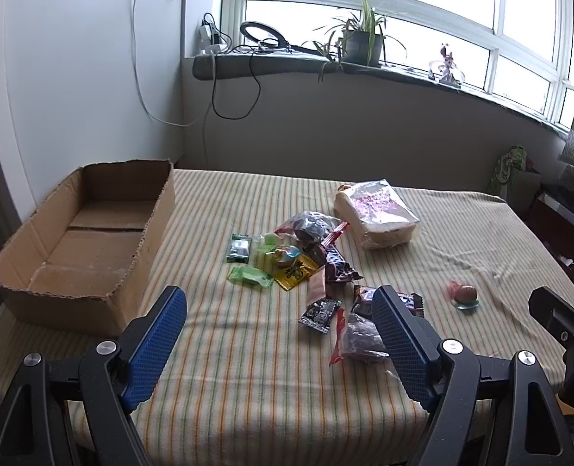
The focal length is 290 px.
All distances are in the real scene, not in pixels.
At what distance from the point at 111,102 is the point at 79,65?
12.0 centimetres

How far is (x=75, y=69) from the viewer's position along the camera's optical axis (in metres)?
0.287

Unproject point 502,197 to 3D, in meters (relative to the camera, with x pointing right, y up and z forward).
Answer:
(0.763, 0.109, 0.789)

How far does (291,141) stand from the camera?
80.8 cm

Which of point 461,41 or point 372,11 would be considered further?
point 461,41

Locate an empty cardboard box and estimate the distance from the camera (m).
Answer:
(90, 239), 0.303 m

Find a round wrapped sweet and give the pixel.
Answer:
(464, 296)

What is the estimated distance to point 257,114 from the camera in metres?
0.765

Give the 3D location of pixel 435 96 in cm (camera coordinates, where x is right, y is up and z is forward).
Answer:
(45.7, 40.6, 70.7)

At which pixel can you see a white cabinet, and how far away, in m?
[76,67], 0.289 m

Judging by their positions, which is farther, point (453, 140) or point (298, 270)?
point (453, 140)

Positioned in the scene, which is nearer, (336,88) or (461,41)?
(336,88)

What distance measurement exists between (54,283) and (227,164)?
0.678 meters

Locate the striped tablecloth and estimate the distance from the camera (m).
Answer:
(248, 368), 0.209 m

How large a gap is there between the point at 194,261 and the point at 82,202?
227 millimetres

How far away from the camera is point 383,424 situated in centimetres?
17.2

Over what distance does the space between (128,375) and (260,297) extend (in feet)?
0.685

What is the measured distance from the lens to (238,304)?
0.261m

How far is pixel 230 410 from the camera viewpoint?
0.582 ft

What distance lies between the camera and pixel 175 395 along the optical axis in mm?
179

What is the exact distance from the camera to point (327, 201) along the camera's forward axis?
42.9cm
